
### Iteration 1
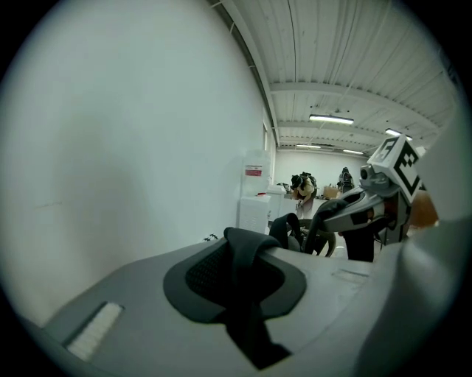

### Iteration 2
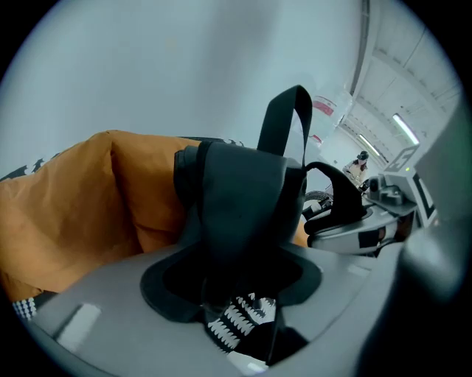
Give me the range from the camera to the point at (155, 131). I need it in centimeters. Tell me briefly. Depth: 26.8 centimetres.
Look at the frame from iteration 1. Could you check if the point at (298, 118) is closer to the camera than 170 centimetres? no
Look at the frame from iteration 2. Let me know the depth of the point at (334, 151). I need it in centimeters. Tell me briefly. Close to 397.8 centimetres.
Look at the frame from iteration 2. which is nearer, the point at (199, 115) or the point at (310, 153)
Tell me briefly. Closer: the point at (199, 115)
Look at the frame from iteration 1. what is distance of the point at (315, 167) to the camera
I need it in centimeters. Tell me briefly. Roughly 501.9 centimetres.
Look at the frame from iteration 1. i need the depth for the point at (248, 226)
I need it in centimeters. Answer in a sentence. I'd say 111.5 centimetres.
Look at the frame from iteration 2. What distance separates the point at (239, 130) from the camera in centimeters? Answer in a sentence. It's about 50.0 centimetres away.
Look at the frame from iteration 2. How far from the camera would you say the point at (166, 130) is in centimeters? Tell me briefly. Estimated at 29.1 centimetres.
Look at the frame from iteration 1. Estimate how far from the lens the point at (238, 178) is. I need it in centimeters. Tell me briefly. 111.9 centimetres, roughly.
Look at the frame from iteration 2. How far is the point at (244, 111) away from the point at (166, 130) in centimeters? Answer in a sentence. I'd say 32.5 centimetres.
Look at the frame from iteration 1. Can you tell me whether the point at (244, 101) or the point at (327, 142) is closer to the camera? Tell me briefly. Should be the point at (244, 101).
